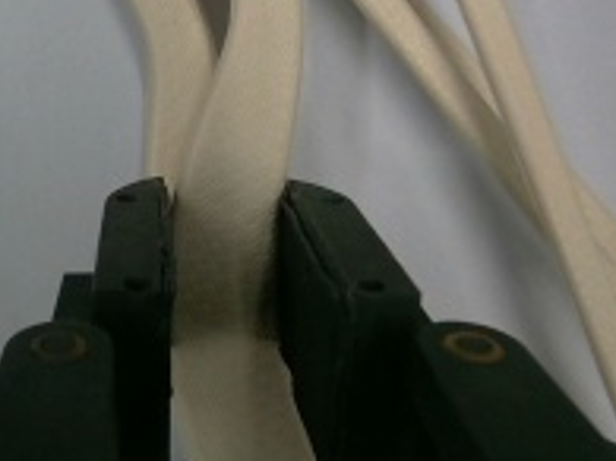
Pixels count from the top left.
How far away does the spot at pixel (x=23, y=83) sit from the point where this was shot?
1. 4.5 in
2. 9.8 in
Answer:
1
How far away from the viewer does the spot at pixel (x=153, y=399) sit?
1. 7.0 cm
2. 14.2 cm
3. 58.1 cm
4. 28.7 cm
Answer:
1
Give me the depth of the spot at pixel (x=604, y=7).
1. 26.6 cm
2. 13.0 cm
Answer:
2
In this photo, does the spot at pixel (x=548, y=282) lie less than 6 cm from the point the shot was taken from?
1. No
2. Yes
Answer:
1
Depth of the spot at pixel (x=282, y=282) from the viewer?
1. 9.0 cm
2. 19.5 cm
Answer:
1
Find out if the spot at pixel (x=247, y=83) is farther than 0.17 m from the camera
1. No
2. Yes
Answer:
1
